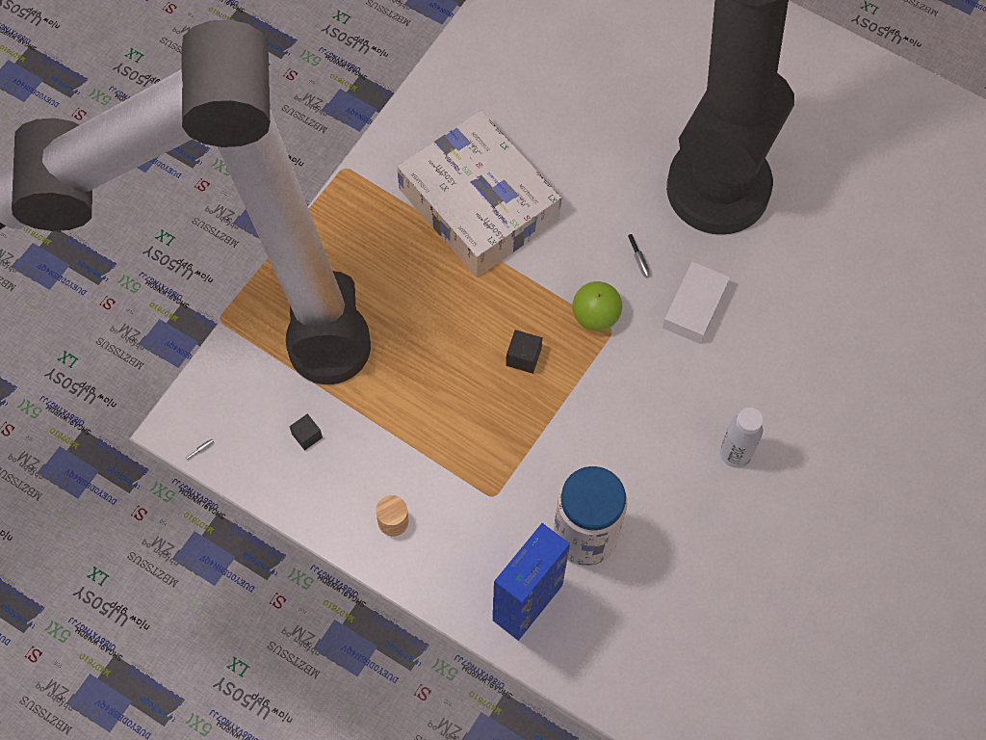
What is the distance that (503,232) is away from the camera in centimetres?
210.9

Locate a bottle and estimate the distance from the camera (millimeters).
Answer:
[741,437], 1968 millimeters

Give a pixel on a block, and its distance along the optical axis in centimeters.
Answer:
(305, 432), 203.3 centimeters

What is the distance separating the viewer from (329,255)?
216.3 cm

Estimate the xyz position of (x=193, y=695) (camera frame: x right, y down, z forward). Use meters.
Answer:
(-0.527, 0.571, 2.837)

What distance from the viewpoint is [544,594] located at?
1.903 metres

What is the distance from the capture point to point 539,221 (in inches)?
84.36

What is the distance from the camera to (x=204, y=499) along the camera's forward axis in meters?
2.980

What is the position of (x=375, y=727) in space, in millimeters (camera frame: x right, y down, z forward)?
(-206, 624, 2818)

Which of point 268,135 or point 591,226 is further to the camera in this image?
point 591,226

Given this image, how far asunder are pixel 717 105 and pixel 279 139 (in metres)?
0.602

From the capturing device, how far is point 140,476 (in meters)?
2.996

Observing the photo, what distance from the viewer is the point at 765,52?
185.8 centimetres

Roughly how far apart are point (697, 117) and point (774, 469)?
45.4 cm

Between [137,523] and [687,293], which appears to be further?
[137,523]

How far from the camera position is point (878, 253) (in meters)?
2.173

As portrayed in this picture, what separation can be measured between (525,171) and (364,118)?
48.33 inches

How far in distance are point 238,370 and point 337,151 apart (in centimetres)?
126.0

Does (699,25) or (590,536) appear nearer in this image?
(590,536)
